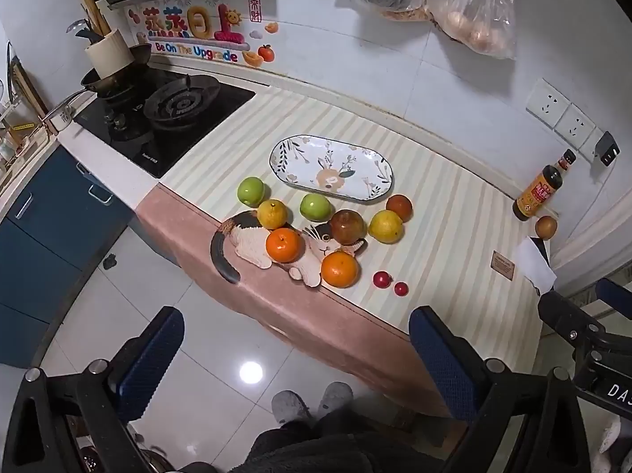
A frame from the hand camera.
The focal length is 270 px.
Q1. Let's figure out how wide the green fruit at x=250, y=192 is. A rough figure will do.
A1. ~55 millimeters.

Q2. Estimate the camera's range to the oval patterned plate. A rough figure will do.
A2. ~615 millimeters.

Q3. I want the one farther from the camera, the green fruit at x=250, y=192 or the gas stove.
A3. The gas stove.

